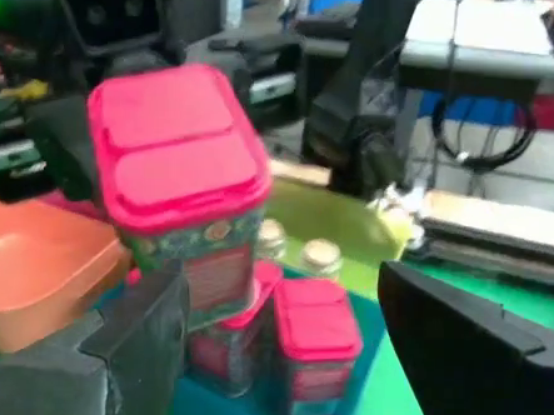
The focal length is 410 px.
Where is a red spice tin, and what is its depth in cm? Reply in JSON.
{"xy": [178, 146], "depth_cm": 12.1}
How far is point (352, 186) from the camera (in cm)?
44.0
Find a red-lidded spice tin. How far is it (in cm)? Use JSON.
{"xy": [320, 340], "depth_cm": 24.3}
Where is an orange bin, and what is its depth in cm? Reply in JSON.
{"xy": [3, 268], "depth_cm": 40.3}
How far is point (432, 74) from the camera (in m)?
0.687
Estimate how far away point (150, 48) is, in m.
0.217
